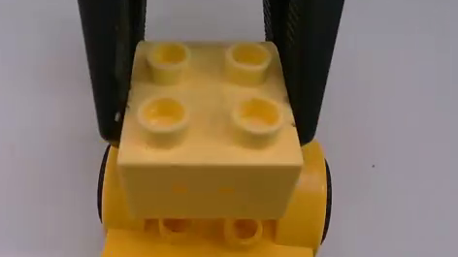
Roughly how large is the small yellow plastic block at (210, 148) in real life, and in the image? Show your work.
Actual size ≈ 4.0 cm
Edge pixels: (210, 43), (210, 217)
Size in the image = 217 - 43 = 174 px
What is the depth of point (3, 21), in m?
0.193
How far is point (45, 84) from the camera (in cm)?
16.2
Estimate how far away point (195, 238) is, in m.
0.092
